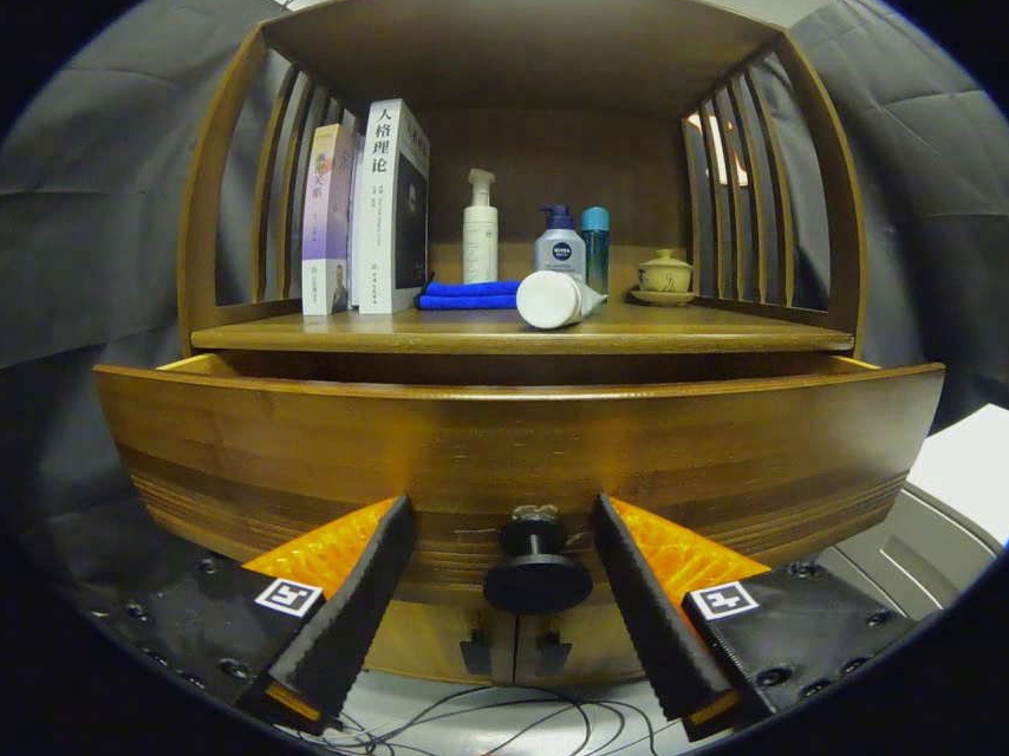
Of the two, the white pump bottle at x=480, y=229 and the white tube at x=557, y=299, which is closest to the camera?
white tube
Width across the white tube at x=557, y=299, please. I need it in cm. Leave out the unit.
4.3
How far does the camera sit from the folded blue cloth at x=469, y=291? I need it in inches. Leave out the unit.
15.6
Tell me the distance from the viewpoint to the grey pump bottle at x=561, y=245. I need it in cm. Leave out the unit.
43.6
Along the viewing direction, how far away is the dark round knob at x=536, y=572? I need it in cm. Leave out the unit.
10.8
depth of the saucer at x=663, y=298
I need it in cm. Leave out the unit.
46.1
